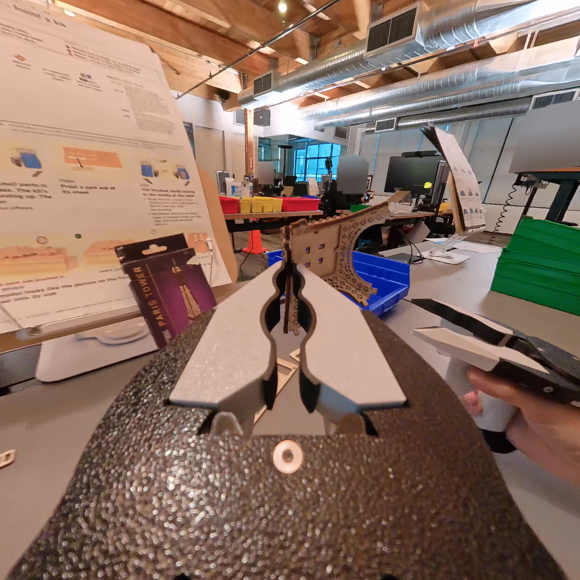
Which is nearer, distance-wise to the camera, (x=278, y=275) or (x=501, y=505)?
(x=501, y=505)

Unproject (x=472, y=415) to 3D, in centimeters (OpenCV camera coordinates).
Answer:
(18.5, 12.7, 24.7)

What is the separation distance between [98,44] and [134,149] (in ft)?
0.59

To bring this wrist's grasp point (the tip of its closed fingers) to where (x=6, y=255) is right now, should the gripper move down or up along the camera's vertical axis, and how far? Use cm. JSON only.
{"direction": "up", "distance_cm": 2.3}

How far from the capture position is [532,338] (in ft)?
0.82

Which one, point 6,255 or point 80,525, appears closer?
point 80,525

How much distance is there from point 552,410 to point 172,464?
287 millimetres

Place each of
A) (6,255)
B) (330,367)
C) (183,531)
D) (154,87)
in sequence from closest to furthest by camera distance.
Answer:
(183,531) < (330,367) < (6,255) < (154,87)

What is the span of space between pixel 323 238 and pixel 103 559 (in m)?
0.14

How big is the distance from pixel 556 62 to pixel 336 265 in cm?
607.1

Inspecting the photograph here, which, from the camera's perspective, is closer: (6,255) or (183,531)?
(183,531)

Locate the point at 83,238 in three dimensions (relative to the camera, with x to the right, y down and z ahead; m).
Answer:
(-0.260, -0.065, 0.306)

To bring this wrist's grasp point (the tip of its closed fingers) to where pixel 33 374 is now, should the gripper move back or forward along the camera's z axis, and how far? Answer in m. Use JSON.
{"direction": "forward", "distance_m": 0.187}

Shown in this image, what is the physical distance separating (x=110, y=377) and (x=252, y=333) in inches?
14.45

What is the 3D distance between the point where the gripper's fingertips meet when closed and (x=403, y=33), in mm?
4214

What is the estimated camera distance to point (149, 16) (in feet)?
12.55

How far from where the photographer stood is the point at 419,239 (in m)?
3.97

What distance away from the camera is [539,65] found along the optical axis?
143.44 inches

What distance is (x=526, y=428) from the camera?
0.22 metres

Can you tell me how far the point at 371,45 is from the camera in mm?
3109

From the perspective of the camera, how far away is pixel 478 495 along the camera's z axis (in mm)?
48

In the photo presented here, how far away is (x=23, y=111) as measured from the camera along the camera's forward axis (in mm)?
292

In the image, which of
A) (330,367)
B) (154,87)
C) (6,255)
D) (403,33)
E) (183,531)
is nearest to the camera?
(183,531)

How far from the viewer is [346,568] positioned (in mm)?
37

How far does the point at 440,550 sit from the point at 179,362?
0.232 ft

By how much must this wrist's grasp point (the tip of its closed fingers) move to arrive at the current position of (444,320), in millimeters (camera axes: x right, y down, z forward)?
(182, 50, 134)

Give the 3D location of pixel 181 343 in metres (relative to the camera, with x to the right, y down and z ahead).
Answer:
(-0.036, 0.018, 0.081)
